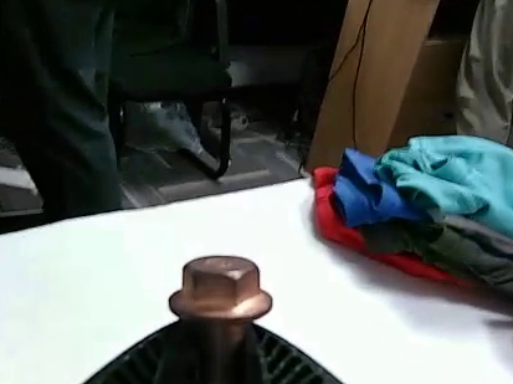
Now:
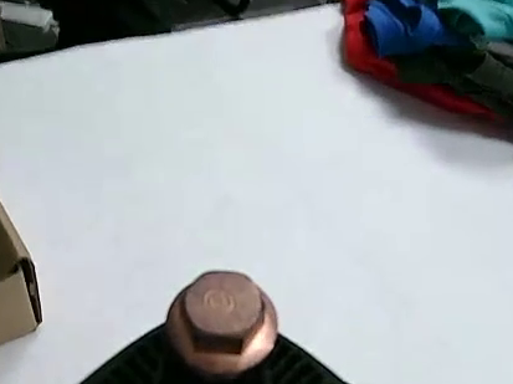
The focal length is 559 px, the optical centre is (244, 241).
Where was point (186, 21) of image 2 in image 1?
[169, 184]
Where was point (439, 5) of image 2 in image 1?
[398, 183]
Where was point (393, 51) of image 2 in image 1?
[360, 223]
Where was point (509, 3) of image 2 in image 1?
[460, 182]
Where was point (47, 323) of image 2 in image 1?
out of view
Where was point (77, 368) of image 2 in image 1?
out of view
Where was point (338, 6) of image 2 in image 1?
[309, 181]
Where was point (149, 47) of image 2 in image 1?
[135, 220]
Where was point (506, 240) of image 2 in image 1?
out of view
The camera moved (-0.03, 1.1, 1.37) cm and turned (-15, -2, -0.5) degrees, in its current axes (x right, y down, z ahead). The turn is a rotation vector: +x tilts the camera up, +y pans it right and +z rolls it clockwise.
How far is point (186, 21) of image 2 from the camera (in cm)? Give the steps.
In image 1: (169, 184)
Lens distortion: small
Without the rotation = (169, 184) rotated by (15, 2, 0.5) degrees = (186, 28)
Disparity in y = 28 − 21 = 7 px, too small to triangulate
Estimated depth ≈ 192.3 cm
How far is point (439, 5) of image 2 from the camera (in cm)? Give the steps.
In image 1: (398, 183)
Lens distortion: small
Without the rotation = (398, 183) rotated by (15, 2, 0.5) degrees = (431, 27)
Disparity in y = 27 − 5 = 22 px
Pixels from centre = 27 − 241 = -214 px
Depth = (focal length × move down − pixels from centre × move ahead) / disparity = (559 × 1.1 − (-214) × 1.37) / 22 = (614.9 − (-293.18)) / 22 = 908.08 / 22 = 41.3 cm
